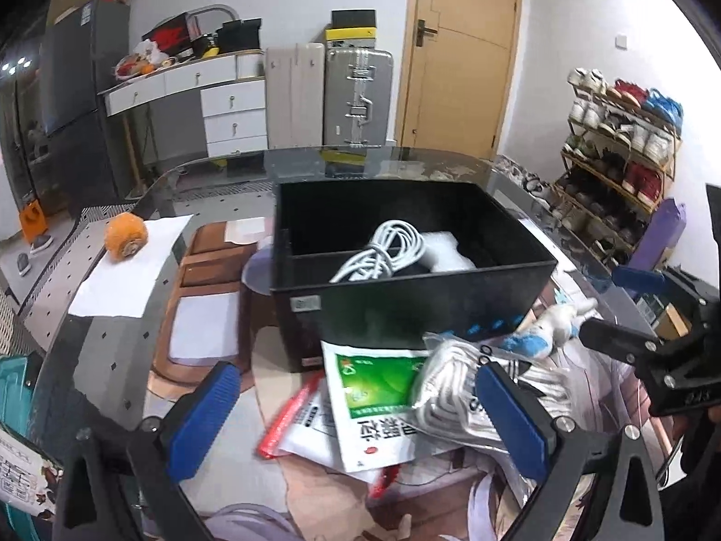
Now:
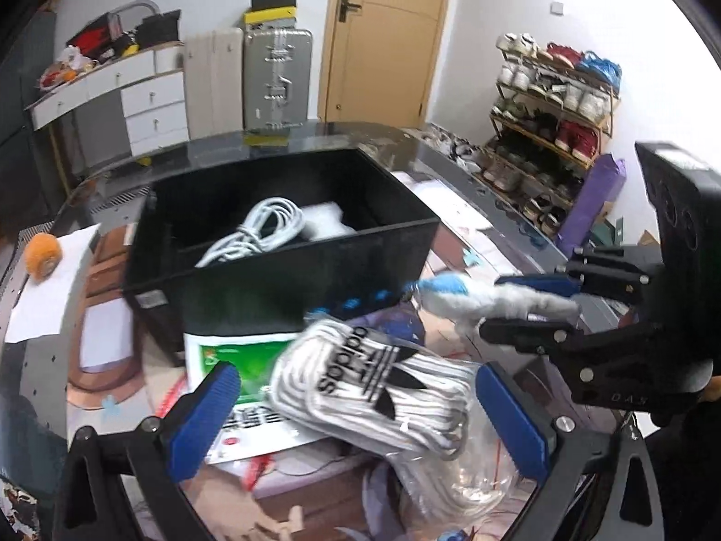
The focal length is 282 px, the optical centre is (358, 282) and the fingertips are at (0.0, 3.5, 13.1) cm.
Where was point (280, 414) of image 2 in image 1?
[413, 427]
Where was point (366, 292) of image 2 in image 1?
[489, 321]
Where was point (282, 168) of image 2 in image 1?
[403, 192]
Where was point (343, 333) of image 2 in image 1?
[473, 356]
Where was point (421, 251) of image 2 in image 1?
[535, 289]
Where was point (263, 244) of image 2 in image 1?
[393, 263]
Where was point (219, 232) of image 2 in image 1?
[338, 246]
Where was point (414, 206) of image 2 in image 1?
[533, 247]
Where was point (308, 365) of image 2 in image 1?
[454, 384]
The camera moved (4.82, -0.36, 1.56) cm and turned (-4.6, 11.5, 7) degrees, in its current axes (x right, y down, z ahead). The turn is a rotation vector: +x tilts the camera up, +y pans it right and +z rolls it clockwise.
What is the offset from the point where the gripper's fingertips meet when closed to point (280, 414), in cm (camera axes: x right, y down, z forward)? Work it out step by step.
Same point in image 1: (413, 427)
Lens distortion: too large to triangulate
Depth ≈ 12.0 cm
Right of the camera ≈ -3.7 cm
Down from the camera ≈ 6.3 cm
From the fingertips = (right, down, depth) - fingertips = (-3.7, 6.3, 12.0) - (0.0, 3.5, 13.1) = (-3.7, 2.8, -1.1) cm
Between the fingers? no
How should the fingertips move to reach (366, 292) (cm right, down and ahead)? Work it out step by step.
Same point in image 1: (489, 321)
Lens distortion: too large to triangulate
Depth ≈ 17.9 cm
Right of the camera = (x - centre x) * depth / focal length = (366 - 358) * 17.9 / 282 = 0.5 cm
Down from the camera = (y - centre y) * depth / focal length = (292 - 282) * 17.9 / 282 = 0.6 cm
From the fingertips = (right, down, depth) - fingertips = (0.5, 0.6, 17.9) - (0.0, 3.5, 13.1) = (0.5, -2.9, 4.8) cm
Between the fingers? no
